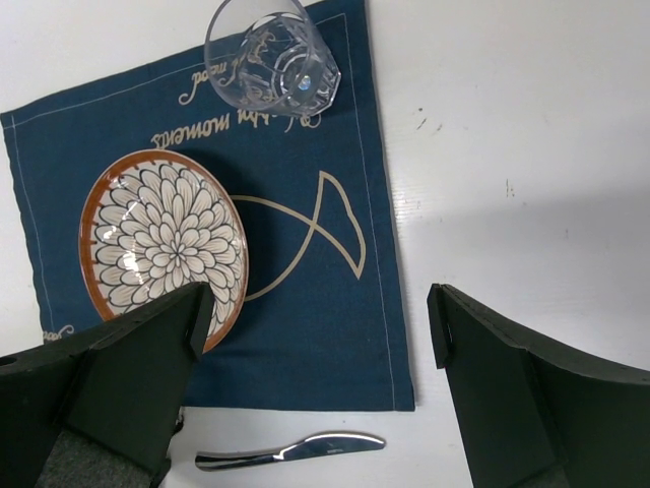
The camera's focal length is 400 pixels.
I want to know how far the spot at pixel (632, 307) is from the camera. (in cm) 29.2
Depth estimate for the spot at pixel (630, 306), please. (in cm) 29.3
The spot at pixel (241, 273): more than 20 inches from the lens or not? no
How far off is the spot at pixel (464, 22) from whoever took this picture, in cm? 30.7
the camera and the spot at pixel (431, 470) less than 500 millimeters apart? yes
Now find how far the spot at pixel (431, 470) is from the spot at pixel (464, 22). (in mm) 380
